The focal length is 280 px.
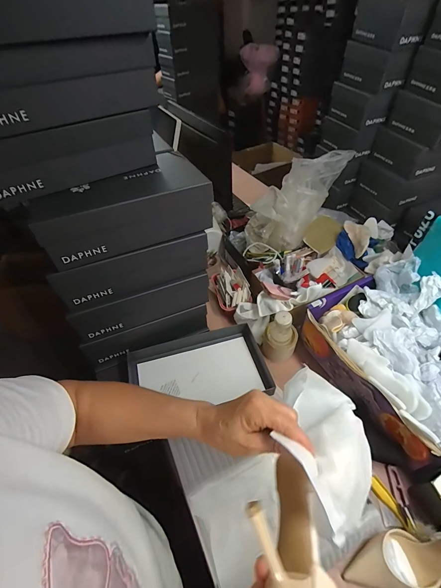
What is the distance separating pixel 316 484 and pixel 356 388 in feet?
1.424

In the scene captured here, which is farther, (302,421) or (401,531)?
(401,531)

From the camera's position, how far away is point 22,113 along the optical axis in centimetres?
38.9

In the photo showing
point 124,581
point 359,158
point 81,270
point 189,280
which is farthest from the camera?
point 359,158

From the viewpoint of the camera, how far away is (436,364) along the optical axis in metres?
0.589

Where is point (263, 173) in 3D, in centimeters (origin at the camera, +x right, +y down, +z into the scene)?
(32.5, -90.8, 214.8)

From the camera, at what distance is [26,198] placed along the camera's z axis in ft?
1.558

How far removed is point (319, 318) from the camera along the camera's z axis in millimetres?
756

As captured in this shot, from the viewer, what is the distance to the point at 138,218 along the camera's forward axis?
1.606ft

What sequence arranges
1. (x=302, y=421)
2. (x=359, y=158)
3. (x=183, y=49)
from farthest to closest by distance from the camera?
1. (x=183, y=49)
2. (x=359, y=158)
3. (x=302, y=421)

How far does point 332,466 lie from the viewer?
0.991 feet

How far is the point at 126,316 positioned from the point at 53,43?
45.1 cm

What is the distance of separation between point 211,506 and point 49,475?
394 mm

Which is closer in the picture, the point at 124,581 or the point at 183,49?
the point at 124,581

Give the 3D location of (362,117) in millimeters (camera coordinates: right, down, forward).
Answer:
(448, -560, 900)

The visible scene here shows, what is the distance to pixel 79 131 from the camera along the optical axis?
0.453 meters

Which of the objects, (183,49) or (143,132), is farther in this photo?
(183,49)

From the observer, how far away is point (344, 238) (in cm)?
93.7

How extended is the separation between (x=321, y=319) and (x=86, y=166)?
0.634 meters

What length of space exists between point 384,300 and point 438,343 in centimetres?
14.8

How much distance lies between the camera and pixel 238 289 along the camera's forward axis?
86.0 cm

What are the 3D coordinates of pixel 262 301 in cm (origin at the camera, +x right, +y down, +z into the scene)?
(12.0, 2.2, 81.2)

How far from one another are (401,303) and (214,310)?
516mm
